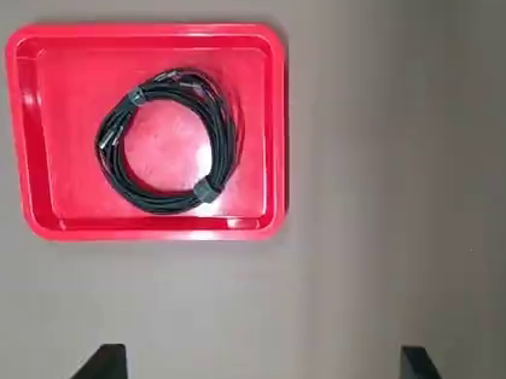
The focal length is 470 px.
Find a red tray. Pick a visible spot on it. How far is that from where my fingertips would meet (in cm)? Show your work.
Where the fingertips would meet: at (267, 353), depth: about 15.6 cm
Red tray: at (50, 213), depth: about 60.9 cm
Forward = object depth - fingertip depth = 60.9 - 15.6 = 45.3 cm
Right of the fingertips: about -30.7 cm
Down from the fingertips: about -3.5 cm
Straight-line distance = sqrt(forward^2 + right^2 + down^2) = sqrt(45.3^2 + (-30.7)^2 + (-3.5)^2) = 54.8 cm
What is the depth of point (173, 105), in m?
0.595
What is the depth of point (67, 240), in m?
0.599
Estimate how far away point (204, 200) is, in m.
0.589
